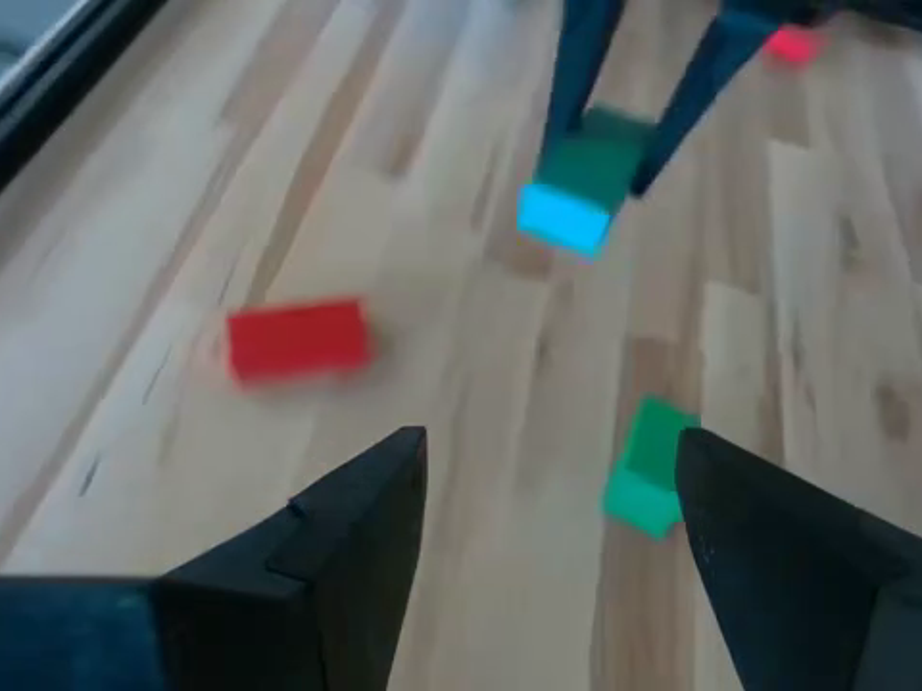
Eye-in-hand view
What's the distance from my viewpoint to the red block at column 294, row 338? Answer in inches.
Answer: 11.0 in
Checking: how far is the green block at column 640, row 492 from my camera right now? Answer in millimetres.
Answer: 267 mm
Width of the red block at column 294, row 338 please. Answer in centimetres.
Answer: 3.2 cm
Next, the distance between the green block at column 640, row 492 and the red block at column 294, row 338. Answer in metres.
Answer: 0.167 m
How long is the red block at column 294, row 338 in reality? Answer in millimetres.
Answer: 60 mm
